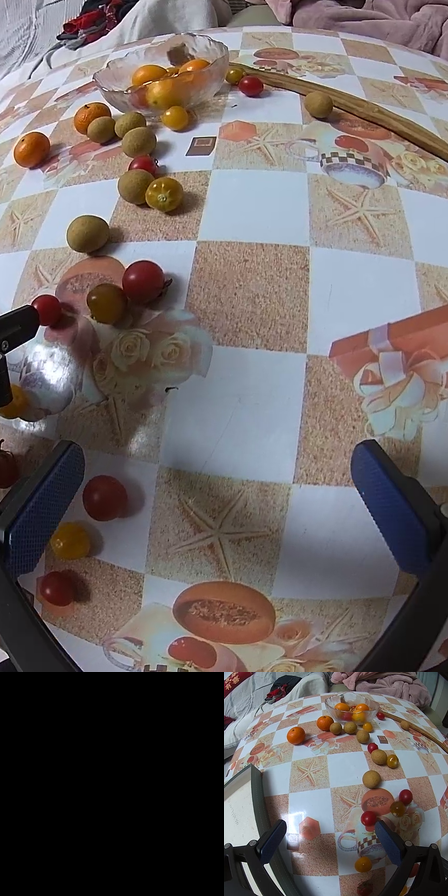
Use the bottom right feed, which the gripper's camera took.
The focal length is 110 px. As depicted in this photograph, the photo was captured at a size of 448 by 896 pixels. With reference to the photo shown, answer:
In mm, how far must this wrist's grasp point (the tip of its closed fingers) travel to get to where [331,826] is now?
15

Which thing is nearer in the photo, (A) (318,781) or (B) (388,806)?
(B) (388,806)

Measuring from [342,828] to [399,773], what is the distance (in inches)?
5.02

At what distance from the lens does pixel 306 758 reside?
0.181 m

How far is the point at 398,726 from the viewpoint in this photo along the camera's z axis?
0.218 meters

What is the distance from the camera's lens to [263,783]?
166mm

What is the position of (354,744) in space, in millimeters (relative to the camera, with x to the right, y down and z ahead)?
(36, -74, 189)

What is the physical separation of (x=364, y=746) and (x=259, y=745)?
0.263m

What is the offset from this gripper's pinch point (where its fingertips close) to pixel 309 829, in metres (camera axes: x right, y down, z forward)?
(-0.028, 0.020, 0.002)

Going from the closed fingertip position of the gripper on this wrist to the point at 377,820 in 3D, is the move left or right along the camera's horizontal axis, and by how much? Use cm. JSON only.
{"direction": "right", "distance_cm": 6.4}

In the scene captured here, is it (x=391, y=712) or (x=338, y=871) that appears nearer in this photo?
(x=338, y=871)

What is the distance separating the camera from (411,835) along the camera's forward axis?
116mm

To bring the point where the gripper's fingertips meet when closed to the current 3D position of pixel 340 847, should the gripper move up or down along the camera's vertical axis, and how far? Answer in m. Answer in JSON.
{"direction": "down", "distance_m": 0.040}

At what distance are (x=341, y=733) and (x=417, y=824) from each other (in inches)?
8.63

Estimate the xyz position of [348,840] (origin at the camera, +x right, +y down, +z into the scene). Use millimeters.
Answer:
(17, 72, 123)

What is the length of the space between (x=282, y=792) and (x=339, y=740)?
142 millimetres

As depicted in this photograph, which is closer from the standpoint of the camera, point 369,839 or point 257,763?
point 369,839

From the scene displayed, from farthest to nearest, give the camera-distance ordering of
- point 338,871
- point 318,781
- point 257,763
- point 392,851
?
point 257,763 > point 318,781 > point 338,871 > point 392,851

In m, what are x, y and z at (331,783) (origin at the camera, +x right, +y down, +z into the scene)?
(-0.007, -0.001, 0.158)

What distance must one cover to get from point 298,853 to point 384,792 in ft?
0.494

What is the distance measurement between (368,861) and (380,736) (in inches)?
8.93

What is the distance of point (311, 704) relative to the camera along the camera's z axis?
0.282 metres

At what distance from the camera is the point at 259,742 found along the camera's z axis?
22.3 centimetres

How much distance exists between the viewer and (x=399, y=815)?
4.65 inches

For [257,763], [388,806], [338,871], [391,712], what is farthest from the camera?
[391,712]

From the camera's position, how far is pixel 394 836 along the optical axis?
0.074m

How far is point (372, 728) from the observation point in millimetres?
195
